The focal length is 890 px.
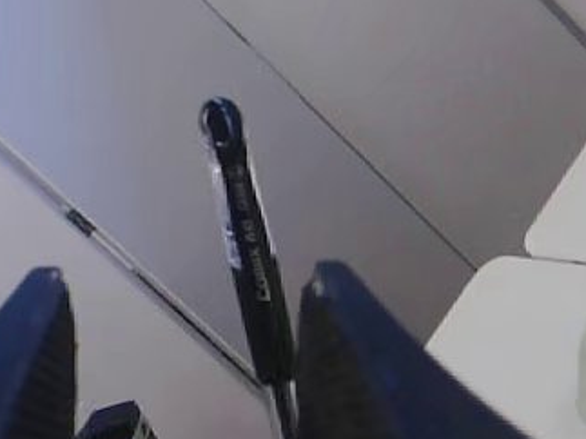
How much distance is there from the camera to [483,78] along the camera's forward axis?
5.441ft

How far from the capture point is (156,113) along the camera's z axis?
1.443m

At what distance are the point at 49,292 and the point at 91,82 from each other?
134.3 centimetres

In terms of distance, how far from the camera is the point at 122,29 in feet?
4.625

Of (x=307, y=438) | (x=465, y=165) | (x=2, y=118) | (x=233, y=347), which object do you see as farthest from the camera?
(x=465, y=165)

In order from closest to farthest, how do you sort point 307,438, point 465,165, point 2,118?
1. point 307,438
2. point 2,118
3. point 465,165

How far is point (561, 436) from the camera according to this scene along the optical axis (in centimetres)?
76.2

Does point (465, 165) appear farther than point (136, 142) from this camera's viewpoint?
Yes

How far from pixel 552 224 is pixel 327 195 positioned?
0.633 metres

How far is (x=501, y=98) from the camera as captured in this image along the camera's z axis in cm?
167.6

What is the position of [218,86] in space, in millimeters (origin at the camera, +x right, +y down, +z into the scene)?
(-123, -223, 1480)

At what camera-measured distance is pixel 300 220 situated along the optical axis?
155.0cm

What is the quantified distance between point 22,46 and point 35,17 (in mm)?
51

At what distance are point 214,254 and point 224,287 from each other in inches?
2.19

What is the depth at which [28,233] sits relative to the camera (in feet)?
4.457

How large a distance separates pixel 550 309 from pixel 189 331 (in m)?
0.721

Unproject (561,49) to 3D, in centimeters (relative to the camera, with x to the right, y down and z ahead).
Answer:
(49.8, -32.0, 171.3)

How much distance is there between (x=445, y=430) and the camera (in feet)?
0.271

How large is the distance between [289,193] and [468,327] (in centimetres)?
63.7

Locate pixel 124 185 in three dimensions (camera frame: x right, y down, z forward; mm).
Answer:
(-272, -52, 1428)

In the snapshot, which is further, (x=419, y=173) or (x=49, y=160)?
(x=419, y=173)

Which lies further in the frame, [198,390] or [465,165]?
[465,165]

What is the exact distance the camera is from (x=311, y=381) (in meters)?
0.112
